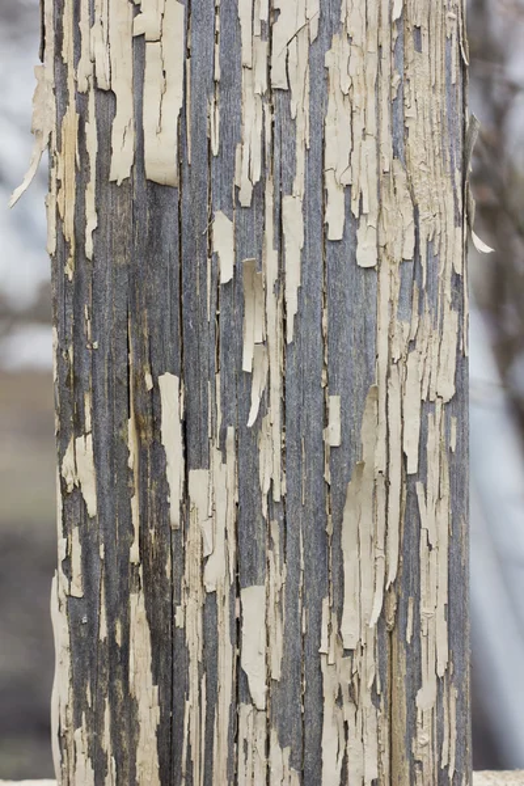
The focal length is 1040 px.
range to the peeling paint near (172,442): 23.4 cm.
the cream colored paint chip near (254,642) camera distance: 23.6 cm.
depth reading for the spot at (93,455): 23.5 cm.
